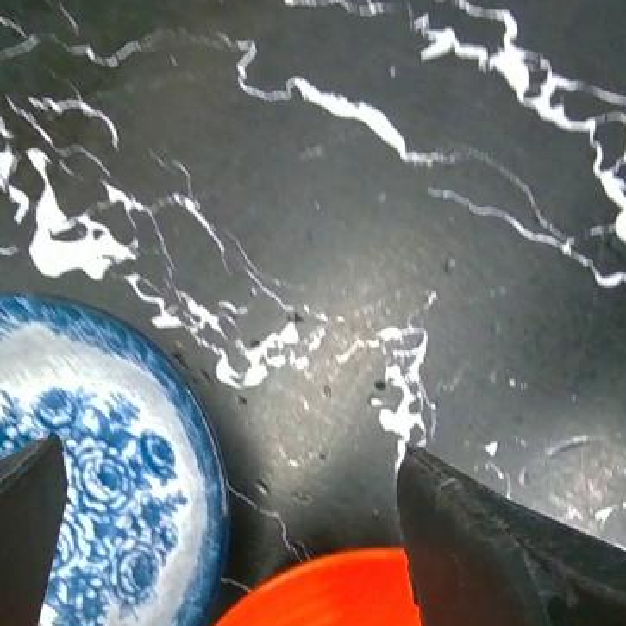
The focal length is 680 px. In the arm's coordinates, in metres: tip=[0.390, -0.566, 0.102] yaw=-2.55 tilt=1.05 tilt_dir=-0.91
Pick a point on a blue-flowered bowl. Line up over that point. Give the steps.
Blue-flowered bowl: at (9, 369)
Spot straight below the gripper: (260, 470)
Gap right in the image ≈ -0.075 m
Gap up in the image ≈ 0.030 m
Image right, in the arm's axes = (cos(yaw), sin(yaw)) = (cos(-2.55), sin(-2.55)) = (-0.830, -0.558)
Image up, in the arm's axes = (-sin(yaw), cos(yaw)) = (0.558, -0.830)
Move = gap right × image right + gap up × image up = -0.075 × (-0.830, -0.558) + 0.030 × (0.558, -0.830) = (0.079, 0.017) m
Target = tip + move = (0.390, -0.566) + (0.079, 0.017) = (0.469, -0.549) m
Distance to move = √(0.079² + 0.017²) = 0.081 m
Lined up already (within 0.02 m)? 0.081 ≥ 0.02, so no
